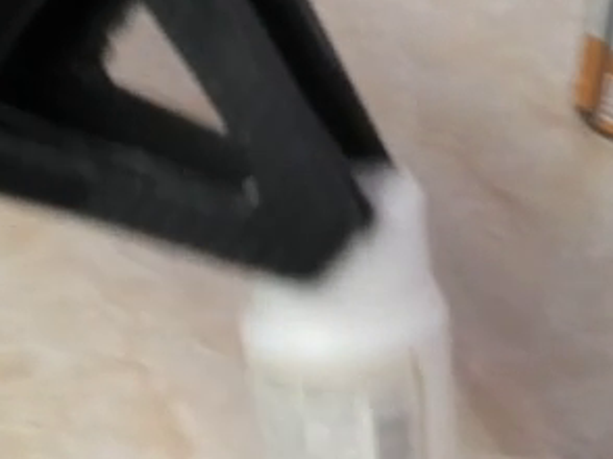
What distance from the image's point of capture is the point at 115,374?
1.310 ft

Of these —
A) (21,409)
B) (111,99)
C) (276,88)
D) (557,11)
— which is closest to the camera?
(276,88)

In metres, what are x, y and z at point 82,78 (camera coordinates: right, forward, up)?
(-0.040, 0.185, 0.027)

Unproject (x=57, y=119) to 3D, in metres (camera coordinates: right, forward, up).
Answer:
(-0.042, 0.178, 0.019)

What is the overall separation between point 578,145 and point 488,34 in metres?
0.089

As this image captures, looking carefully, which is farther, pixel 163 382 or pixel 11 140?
pixel 163 382

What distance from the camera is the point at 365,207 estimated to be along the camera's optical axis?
0.146m

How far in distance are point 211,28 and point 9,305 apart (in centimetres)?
31.6

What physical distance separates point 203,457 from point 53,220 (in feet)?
0.456

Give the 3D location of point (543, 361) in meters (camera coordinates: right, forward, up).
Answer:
(0.090, 0.398, -0.050)

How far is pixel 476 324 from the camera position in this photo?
16.17 inches

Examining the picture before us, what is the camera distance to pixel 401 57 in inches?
20.62

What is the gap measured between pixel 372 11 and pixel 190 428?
10.36 inches

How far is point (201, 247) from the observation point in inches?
5.62

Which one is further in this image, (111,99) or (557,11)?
(557,11)

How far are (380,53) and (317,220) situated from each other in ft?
1.305

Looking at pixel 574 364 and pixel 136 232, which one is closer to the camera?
pixel 136 232

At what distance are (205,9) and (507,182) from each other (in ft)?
1.136

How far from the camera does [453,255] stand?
435 millimetres

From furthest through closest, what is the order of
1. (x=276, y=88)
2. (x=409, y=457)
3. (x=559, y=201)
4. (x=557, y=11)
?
(x=557, y=11), (x=559, y=201), (x=409, y=457), (x=276, y=88)

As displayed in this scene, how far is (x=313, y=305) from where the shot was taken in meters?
0.150

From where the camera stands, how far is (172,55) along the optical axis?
0.529 m

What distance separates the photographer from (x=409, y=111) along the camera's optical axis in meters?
0.497
